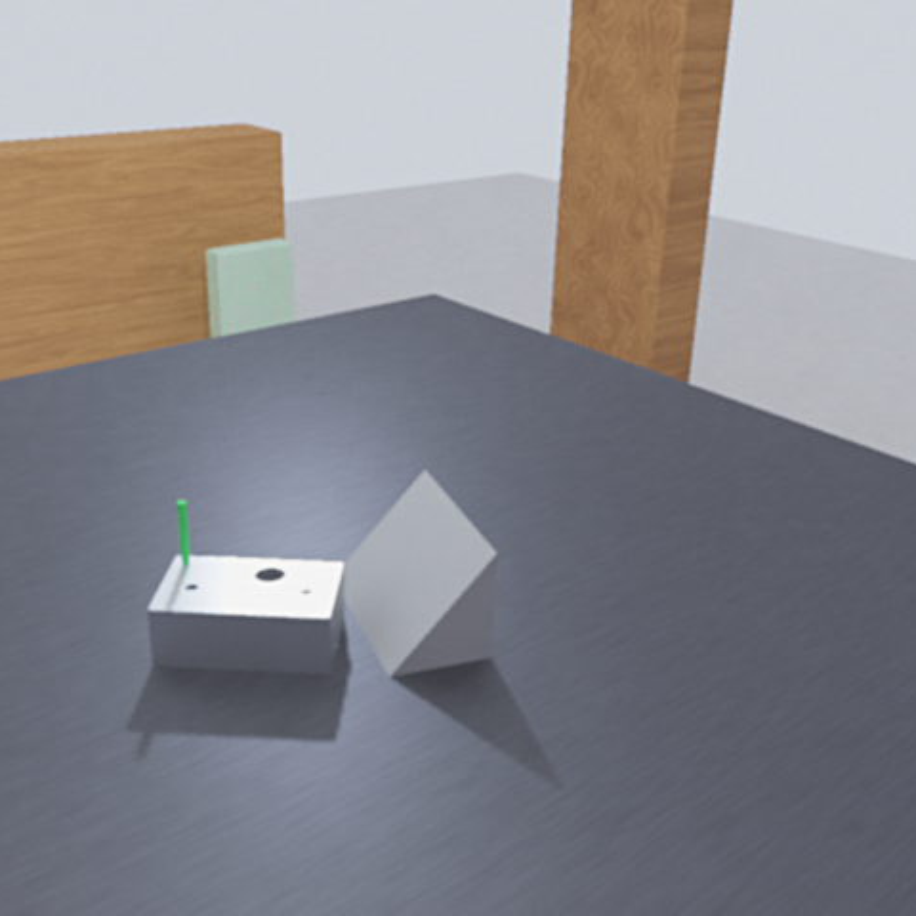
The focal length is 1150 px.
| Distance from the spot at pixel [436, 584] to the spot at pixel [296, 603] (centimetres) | 7.1 |
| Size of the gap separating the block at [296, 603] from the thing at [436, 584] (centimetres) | 0.5 |
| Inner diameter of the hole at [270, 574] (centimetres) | 1.7 |
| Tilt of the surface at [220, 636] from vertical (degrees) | 0 |
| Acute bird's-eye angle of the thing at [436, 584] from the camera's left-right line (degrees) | 69 |
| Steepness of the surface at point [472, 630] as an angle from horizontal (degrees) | 90 |
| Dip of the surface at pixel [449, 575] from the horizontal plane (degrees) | 48 |
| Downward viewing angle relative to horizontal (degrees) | 24 |
